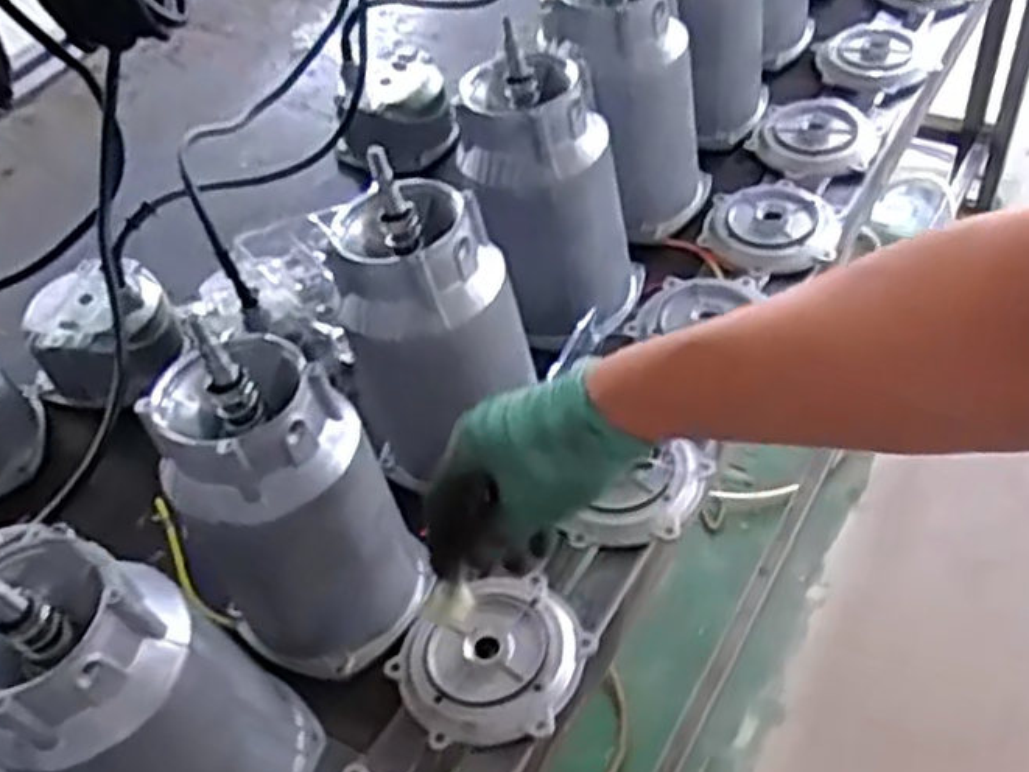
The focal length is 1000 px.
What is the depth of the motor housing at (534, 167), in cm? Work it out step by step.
Endpoints: (504, 22), (622, 313)
Physical span: about 25.8 cm
Apparent span = sqrt((622 - 504)^2 + (313 - 22)^2) = 314 px
Depth = focal length * physical span / apparent span = 1000 * 25.8 / 314 = 82.2 cm
